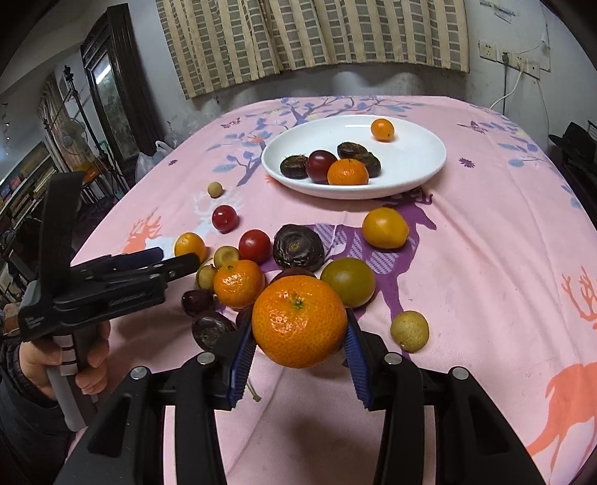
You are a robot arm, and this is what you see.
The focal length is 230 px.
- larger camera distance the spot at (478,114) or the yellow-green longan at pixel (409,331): the spot at (478,114)
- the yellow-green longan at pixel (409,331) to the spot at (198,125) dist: 129.8 cm
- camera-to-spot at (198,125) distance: 105.5 cm
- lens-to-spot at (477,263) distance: 16.1 cm
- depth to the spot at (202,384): 6.0 cm
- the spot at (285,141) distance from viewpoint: 36.0 cm
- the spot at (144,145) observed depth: 124.8 cm
